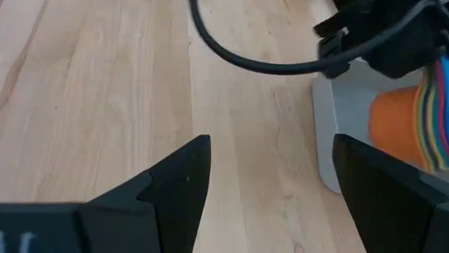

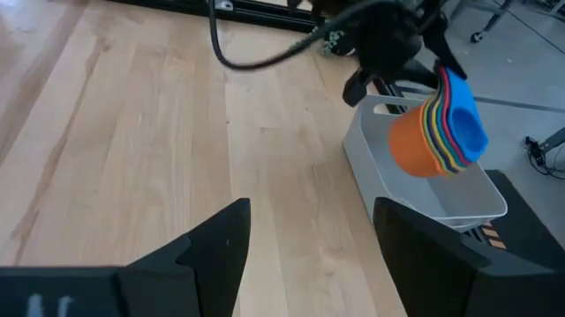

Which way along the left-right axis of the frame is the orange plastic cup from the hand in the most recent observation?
right

